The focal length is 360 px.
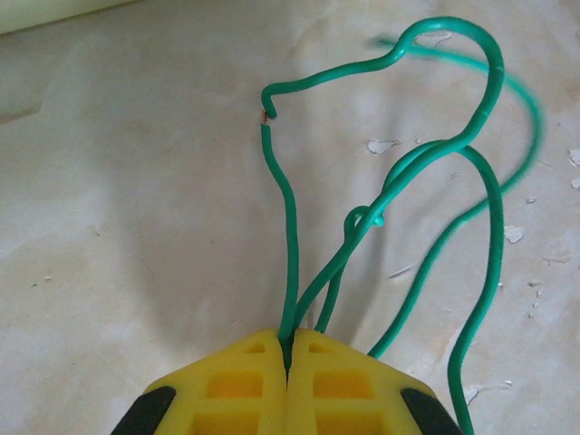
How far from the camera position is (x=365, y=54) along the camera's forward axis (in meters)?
0.129

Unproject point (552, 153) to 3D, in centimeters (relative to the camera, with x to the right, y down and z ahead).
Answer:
(10.2, -2.5, 13.4)

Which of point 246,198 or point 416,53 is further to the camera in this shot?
point 416,53

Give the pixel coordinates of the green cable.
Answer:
(292, 245)

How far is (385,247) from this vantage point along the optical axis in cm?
11.1

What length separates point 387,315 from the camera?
10.6 cm

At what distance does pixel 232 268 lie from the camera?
0.330 ft

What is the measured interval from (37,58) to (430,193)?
12.9cm

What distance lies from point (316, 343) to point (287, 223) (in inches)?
1.46

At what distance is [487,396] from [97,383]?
10.9 centimetres

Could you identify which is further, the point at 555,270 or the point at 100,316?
the point at 555,270

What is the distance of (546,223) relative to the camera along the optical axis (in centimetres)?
12.5

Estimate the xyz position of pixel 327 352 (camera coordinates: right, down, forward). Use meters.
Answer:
(0.010, 0.029, 0.078)

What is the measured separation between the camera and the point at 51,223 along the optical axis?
95mm

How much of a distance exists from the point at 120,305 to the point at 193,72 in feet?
0.242

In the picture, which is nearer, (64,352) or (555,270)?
(64,352)

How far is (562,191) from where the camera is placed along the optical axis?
5.11 inches

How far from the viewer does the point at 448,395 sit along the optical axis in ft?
0.339
